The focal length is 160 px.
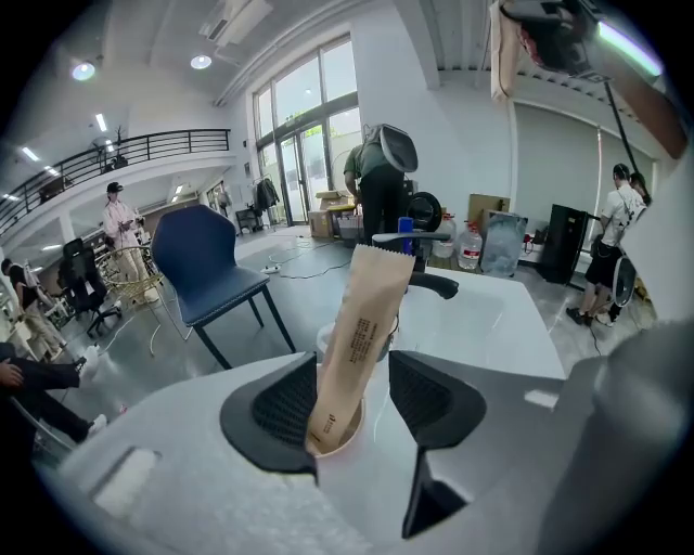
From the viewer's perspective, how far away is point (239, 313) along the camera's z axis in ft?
3.648

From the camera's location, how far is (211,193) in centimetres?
541.4

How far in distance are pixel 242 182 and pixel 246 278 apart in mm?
5615

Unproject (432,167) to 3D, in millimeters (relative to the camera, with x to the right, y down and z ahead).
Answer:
(1285, -1612, 2112)

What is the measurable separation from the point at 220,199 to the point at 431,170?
5.998 m

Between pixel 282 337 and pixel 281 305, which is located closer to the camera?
pixel 282 337

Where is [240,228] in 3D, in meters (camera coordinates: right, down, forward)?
(-3.636, -1.451, 4.773)

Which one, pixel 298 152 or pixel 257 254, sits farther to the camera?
pixel 298 152

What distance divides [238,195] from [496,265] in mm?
7047

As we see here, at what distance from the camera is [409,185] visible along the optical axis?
1.771 m

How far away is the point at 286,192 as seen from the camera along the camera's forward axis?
4.068m

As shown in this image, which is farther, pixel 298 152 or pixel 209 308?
pixel 298 152

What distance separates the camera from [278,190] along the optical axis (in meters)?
4.152

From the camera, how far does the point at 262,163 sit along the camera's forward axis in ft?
13.131

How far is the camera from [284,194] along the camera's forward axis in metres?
4.061

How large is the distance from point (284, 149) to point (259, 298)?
4189mm

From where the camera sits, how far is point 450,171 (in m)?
1.998

